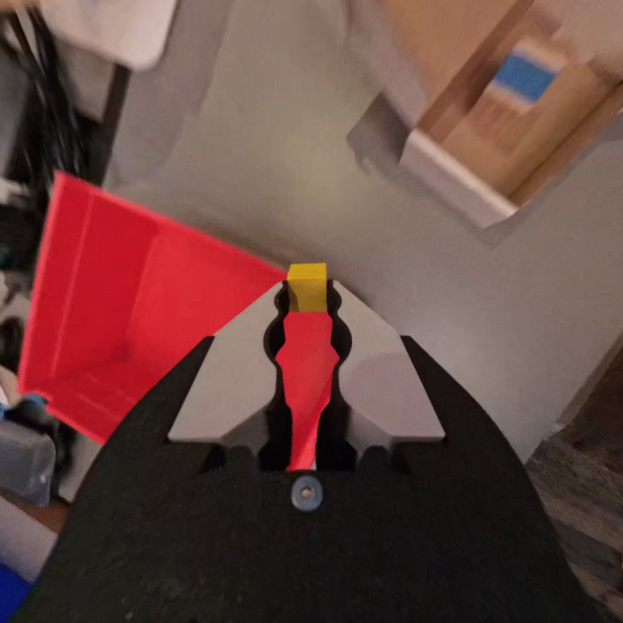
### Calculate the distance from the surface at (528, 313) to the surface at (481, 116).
7.4 inches.

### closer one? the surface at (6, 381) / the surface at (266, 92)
The surface at (266, 92).

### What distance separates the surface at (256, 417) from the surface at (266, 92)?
12.9 inches.

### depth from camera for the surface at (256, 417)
2.7 inches.

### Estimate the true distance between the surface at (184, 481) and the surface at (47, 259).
11.1 inches.

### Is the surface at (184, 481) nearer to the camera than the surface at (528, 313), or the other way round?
The surface at (184, 481).

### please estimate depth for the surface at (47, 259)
9.0 inches.

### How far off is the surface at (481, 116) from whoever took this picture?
9.1 inches.

